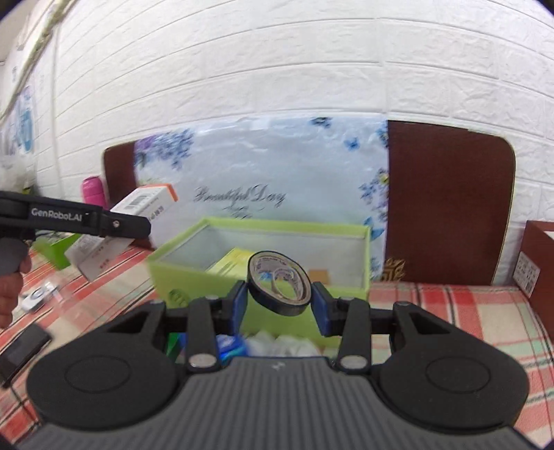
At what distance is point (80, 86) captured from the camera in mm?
508

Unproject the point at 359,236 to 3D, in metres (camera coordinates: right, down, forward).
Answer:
(0.119, 0.017, 0.363)

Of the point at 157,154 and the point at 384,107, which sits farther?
the point at 157,154

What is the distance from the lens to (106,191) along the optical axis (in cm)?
56.6

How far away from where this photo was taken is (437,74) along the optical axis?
0.27m

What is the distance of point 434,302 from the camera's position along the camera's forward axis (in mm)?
301

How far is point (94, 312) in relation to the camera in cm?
32.7

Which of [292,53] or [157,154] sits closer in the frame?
[292,53]

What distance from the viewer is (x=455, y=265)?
1.093 ft

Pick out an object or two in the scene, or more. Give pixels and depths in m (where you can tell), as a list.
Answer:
- green box (232, 261): 0.387 m
- phone (20, 350)
- black tape roll (278, 287)

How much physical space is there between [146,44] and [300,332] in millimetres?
613

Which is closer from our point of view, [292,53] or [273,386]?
[273,386]

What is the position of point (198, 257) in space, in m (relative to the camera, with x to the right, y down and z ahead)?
(-0.137, 0.054, 0.423)

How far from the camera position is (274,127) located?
1.192 feet

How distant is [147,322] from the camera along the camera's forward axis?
0.234ft

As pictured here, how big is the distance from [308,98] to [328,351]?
345mm

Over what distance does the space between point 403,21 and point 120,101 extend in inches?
23.64

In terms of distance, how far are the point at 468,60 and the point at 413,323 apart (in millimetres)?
401
